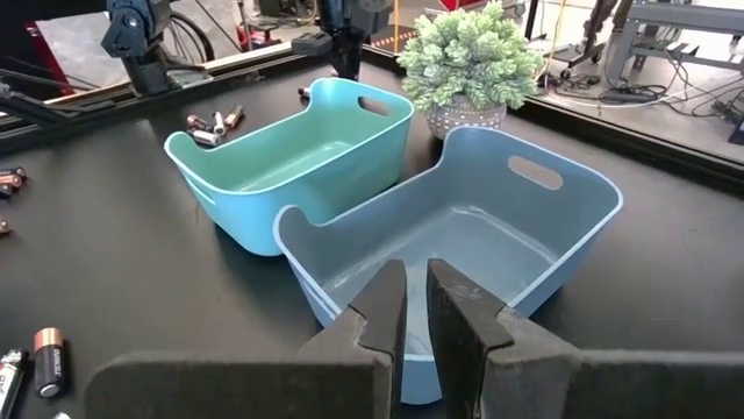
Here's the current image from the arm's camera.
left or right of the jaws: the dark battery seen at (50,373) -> Pretty sure it's left.
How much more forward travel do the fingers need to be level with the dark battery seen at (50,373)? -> It's 85 millimeters.
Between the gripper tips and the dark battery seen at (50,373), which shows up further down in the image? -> The dark battery seen at (50,373) is further down in the image.
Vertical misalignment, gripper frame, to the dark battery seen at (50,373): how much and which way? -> Estimate: 119 millimeters down.
